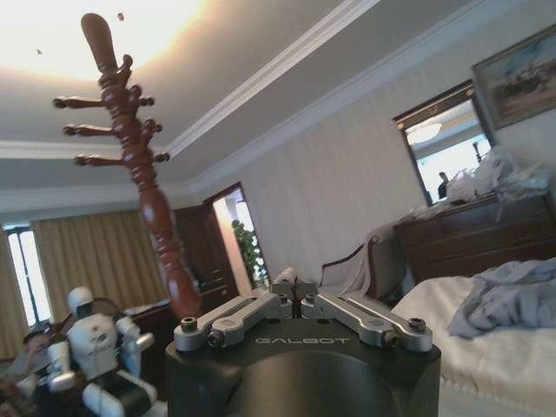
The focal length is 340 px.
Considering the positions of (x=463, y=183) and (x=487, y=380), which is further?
(x=463, y=183)

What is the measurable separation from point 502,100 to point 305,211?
7.700 ft

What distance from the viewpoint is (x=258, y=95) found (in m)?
3.39

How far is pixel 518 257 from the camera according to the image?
8.283 feet

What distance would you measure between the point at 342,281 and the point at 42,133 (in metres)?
3.41

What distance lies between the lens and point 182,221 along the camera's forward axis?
5205 mm

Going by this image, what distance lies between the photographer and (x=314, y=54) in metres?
2.98

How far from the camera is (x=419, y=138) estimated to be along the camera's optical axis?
333.2cm

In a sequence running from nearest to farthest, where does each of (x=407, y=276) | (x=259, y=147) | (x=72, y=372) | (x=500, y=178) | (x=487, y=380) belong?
(x=487, y=380) → (x=72, y=372) → (x=500, y=178) → (x=407, y=276) → (x=259, y=147)

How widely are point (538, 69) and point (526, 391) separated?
10.102ft

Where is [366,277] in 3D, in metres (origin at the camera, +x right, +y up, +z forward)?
(0.835, -0.614, 3.092)

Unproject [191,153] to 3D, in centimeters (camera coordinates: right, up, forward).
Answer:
(-107.3, 73.7, 440.7)

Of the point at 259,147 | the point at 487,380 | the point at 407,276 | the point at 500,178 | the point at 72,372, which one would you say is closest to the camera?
the point at 487,380

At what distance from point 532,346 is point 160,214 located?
3.118 feet

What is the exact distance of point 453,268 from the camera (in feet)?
9.30

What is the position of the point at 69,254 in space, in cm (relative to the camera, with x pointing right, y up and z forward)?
(-281.6, -61.9, 464.4)

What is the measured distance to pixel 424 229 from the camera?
2.95 m

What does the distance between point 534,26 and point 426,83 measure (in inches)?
34.03

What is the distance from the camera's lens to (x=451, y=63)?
3.12 metres

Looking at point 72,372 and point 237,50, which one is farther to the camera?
point 237,50

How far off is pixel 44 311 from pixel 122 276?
1034 mm

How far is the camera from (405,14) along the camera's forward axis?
2783 mm

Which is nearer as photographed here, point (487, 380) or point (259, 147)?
point (487, 380)
